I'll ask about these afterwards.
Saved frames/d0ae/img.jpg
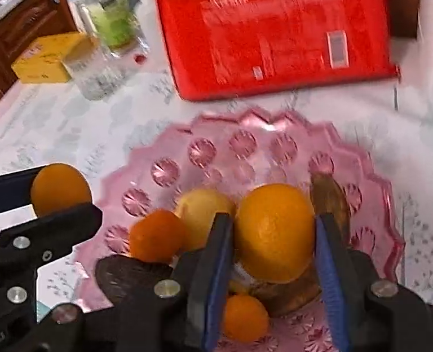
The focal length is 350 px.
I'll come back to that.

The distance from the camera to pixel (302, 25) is 14.1 inches.
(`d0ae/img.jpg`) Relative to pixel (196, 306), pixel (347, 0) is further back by 9.8 inches.
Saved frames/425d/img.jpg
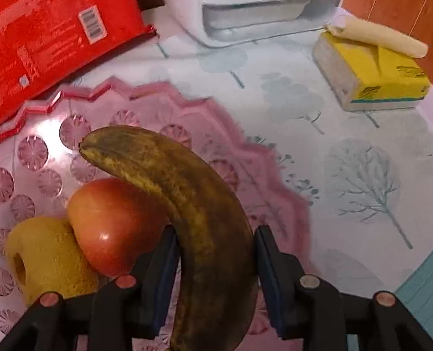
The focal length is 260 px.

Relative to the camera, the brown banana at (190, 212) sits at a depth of 4.1 inches.
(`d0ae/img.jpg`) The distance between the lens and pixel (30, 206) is 17.2 inches.
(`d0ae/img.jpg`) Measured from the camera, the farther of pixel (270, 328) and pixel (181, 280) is pixel (270, 328).
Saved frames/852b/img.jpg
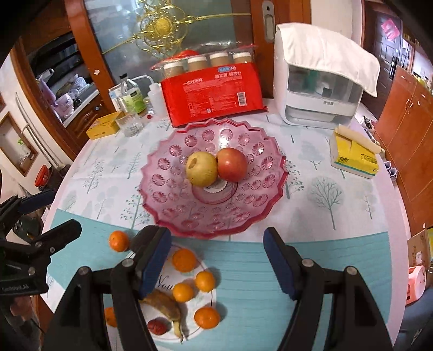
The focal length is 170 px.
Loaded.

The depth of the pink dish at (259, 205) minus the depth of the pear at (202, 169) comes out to -1.8 inches.
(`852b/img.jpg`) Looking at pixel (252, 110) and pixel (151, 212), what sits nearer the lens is pixel (151, 212).
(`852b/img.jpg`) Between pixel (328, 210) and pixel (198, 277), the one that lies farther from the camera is pixel (328, 210).
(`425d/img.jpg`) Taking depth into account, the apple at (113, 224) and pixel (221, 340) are 3.3 inches apart.
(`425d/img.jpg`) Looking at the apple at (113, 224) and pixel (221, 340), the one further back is the apple at (113, 224).
